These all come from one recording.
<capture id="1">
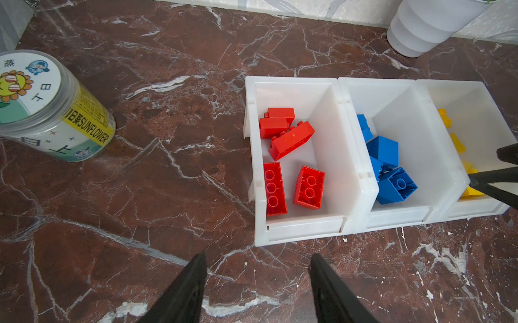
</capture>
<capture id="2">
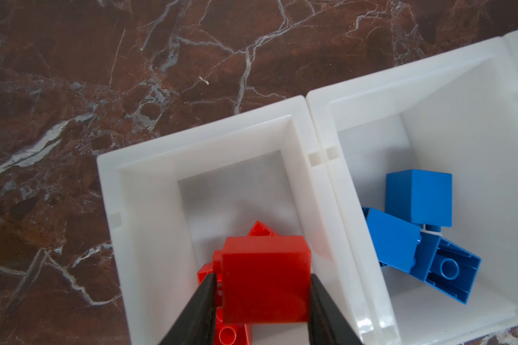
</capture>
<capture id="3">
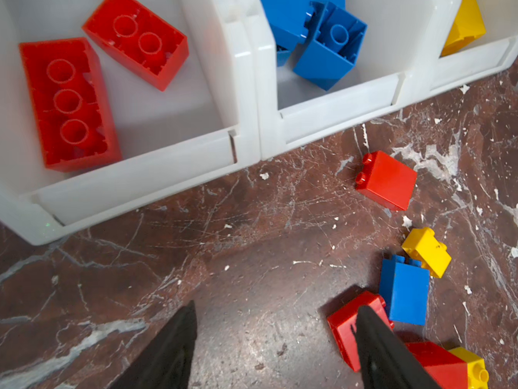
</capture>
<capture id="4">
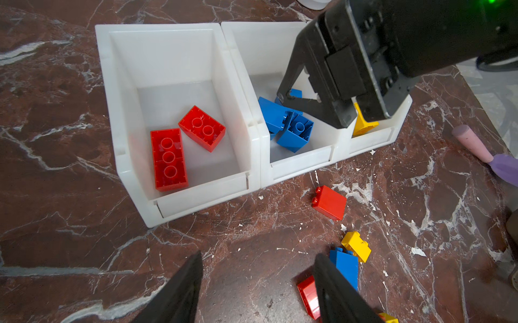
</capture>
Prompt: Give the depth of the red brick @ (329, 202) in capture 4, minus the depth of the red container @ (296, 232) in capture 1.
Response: 43 millimeters.

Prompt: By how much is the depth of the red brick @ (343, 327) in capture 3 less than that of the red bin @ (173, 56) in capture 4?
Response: 39 millimeters.

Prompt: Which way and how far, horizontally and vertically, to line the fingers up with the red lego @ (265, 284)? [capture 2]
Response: Right 2 millimeters, up 11 millimeters.

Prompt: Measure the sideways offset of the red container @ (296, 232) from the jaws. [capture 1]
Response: Right 46 millimeters.

